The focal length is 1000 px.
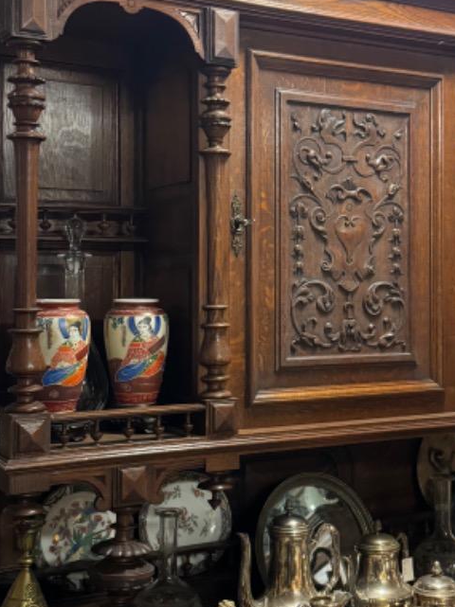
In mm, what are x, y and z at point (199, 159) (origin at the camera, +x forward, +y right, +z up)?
(1802, -50, 261)

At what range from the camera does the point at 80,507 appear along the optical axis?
1995 mm

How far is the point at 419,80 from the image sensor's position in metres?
2.04

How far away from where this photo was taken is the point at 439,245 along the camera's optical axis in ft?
6.76

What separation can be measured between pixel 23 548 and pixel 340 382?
26.1 inches

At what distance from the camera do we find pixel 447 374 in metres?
2.07

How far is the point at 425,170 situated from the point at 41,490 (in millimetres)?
1007

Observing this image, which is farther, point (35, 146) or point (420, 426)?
point (420, 426)

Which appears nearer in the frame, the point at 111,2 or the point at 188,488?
the point at 111,2

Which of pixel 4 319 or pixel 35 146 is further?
pixel 4 319

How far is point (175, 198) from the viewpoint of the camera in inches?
76.2

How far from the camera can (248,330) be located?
72.8 inches

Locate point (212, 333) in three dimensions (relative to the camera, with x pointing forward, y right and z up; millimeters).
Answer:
(1770, -25, -53)

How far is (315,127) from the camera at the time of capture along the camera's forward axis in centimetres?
193

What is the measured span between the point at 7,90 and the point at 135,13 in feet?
1.16

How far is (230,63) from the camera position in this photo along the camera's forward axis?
1.78 m

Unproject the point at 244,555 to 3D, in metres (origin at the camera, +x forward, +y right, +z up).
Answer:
(1.93, 0.03, -0.48)

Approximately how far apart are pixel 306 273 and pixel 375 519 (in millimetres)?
724

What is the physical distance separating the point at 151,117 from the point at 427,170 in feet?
1.92

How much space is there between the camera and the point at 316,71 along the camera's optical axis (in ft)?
6.32

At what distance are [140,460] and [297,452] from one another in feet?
2.02
